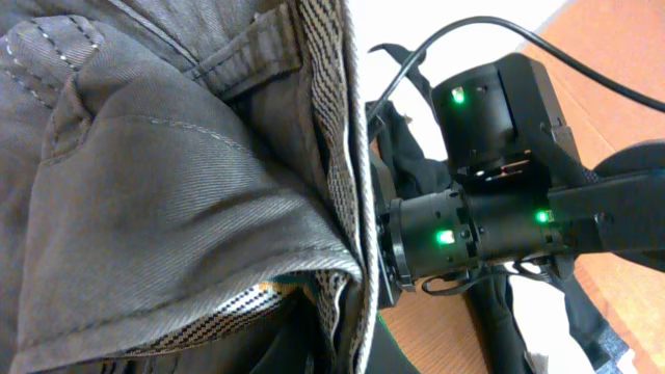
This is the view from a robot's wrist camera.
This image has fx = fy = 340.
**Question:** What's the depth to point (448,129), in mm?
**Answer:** 214 millimeters

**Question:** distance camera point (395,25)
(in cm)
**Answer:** 51.2 centimeters

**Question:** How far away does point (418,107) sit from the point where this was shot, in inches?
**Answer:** 21.0 inches

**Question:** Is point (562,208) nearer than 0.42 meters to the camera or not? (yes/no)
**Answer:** Yes

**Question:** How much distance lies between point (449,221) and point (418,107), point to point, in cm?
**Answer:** 35.9 centimeters

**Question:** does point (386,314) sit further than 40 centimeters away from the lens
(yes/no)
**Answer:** No

